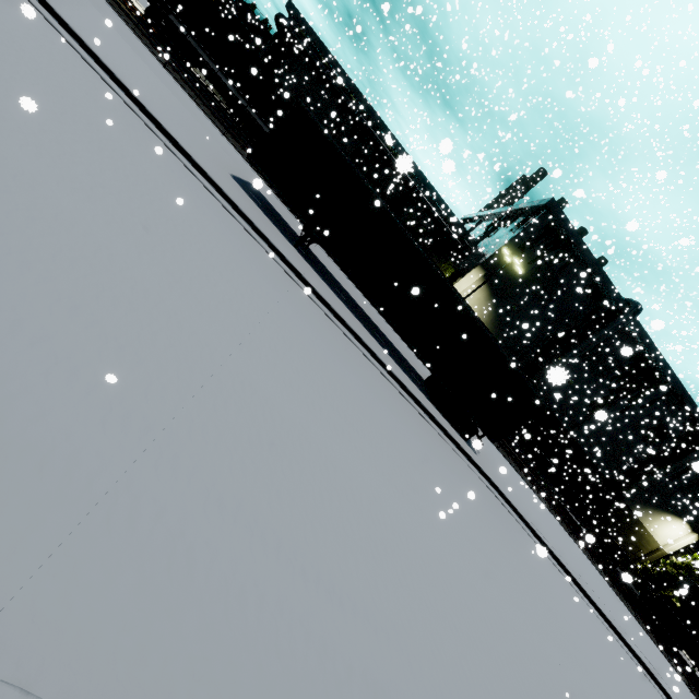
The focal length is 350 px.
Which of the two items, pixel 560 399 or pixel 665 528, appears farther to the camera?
pixel 665 528

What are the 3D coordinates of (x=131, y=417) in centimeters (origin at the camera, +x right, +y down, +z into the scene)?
(-220, 69, 352)

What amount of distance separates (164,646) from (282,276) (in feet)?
31.0

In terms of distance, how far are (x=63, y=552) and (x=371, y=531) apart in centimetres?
421

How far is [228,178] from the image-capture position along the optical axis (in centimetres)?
1263

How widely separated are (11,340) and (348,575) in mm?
4469

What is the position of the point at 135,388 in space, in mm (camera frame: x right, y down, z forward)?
(-2328, 423, 3811)

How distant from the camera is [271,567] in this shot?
3.67m

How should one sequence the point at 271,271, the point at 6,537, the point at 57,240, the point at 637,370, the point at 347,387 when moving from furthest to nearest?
the point at 637,370 > the point at 271,271 > the point at 347,387 > the point at 57,240 > the point at 6,537

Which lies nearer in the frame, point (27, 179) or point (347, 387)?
point (27, 179)

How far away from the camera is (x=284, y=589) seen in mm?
3625

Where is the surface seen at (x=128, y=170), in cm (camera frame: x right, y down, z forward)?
(-455, -367, 718)

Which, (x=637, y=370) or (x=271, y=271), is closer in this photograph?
(x=271, y=271)

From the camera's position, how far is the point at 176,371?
446 centimetres

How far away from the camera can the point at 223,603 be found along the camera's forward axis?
10.0 feet

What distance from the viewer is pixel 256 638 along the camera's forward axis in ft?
10.1

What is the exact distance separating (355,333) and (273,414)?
7348 millimetres

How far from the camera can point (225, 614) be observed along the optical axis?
3014mm

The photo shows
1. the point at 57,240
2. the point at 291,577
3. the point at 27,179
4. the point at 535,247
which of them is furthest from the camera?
the point at 535,247

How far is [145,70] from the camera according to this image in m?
13.5

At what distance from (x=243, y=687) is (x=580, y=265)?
37731 mm

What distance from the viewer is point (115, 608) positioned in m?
2.46

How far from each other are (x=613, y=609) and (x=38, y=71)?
28.2m
